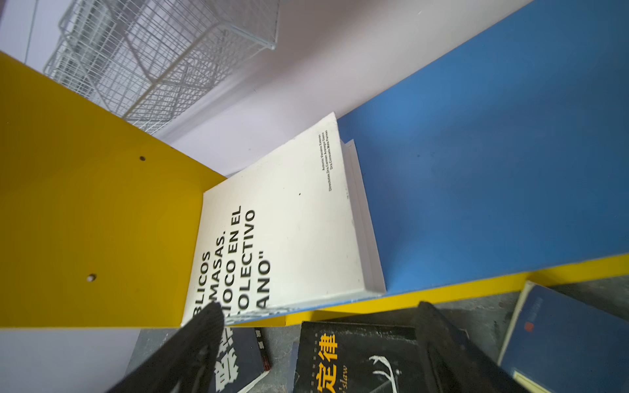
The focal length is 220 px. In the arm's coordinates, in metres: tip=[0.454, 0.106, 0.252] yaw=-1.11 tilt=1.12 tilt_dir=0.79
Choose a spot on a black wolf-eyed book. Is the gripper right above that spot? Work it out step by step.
Black wolf-eyed book: pixel (352, 358)
Spot straight below the gripper: (390, 322)
Gap right in the image ≈ -0.093 m
Gap up in the image ≈ -0.030 m
Image right, in the arm's axes = (cos(yaw), sin(yaw)) = (cos(-1.11), sin(-1.11)) = (0.445, -0.896)
Image up, in the arm's axes = (-sin(yaw), cos(yaw)) = (0.896, 0.445)
Move = gap right × image right + gap up × image up = -0.093 × (0.445, -0.896) + (-0.030) × (0.896, 0.445) = (-0.068, 0.070) m
New position = tip + move = (0.454, 0.106) + (-0.068, 0.070) = (0.386, 0.176) m
Distance to move = √((-0.068)² + 0.070²) = 0.098 m
Lined up (within 0.02 m)? 0.098 ≥ 0.02, so no
